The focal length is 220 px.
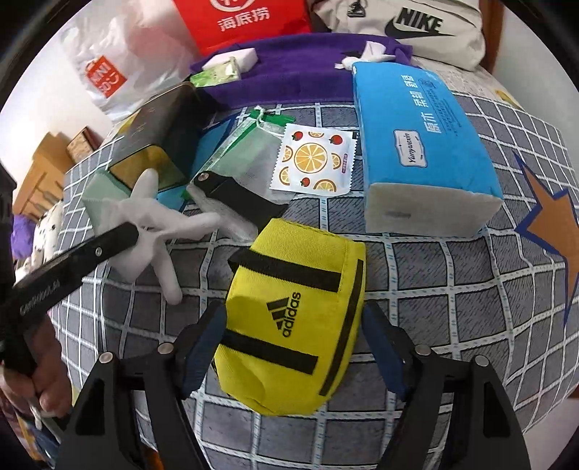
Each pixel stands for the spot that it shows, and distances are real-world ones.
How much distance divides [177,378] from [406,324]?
125mm

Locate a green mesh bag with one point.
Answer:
(246,152)

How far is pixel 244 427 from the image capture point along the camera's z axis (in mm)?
110

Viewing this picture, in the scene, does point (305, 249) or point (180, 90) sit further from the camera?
point (180, 90)

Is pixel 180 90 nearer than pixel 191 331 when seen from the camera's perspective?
No

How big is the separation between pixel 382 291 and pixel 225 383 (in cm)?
10.7

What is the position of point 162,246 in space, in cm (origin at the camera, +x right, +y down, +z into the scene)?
(-9.6, 0.0, 14.2)

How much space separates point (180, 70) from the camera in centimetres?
29.9

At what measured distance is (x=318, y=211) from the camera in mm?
159

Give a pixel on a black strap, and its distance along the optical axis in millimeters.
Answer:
(289, 270), 121 millimeters

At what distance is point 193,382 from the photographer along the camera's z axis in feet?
0.209

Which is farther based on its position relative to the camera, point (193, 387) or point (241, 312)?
point (241, 312)

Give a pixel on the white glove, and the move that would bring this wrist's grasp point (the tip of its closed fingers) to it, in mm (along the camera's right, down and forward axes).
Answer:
(152,221), offset (-108, -55, 14)

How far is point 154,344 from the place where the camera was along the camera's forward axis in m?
0.141

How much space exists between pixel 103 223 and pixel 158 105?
0.472ft

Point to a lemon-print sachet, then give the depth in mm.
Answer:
(315, 159), 167 mm

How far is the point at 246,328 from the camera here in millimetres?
112

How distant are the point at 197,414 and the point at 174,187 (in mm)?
207

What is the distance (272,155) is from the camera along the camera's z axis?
18.7cm

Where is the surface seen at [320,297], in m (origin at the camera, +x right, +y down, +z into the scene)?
(0.014, 0.027, 0.115)

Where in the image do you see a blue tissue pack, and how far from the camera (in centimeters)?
(423,145), 9.7 centimeters

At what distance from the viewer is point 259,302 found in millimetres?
116
